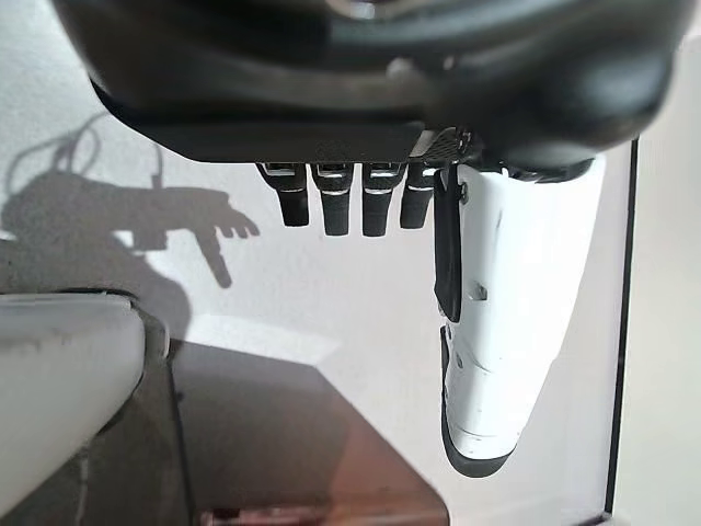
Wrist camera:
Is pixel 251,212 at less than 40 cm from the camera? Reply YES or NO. NO
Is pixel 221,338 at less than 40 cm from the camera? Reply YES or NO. NO
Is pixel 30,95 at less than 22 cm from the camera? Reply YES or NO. NO
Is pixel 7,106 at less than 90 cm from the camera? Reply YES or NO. YES
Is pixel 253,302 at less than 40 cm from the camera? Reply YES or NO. NO
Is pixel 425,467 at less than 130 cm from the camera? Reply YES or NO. YES
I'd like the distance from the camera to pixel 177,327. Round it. about 59 cm
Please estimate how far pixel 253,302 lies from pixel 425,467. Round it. about 68 cm
